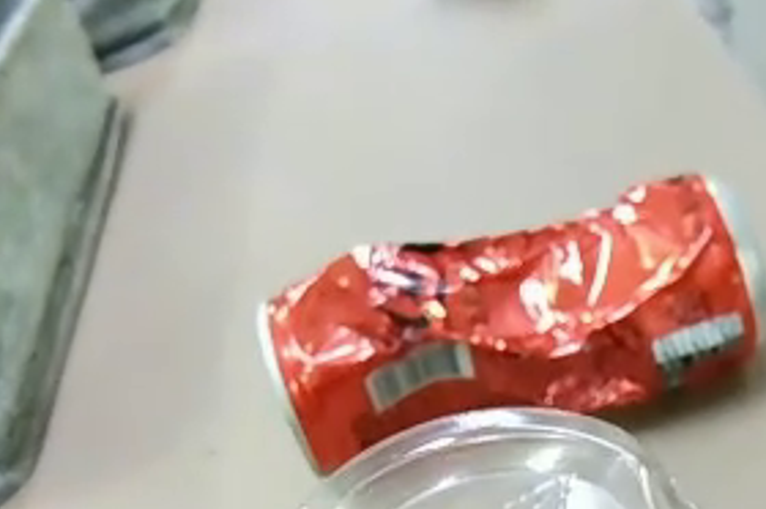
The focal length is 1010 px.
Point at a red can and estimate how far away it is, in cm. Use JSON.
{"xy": [526, 313], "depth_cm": 24.9}
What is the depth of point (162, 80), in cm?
52.3
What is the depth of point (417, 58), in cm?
46.0
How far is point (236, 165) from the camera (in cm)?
42.5
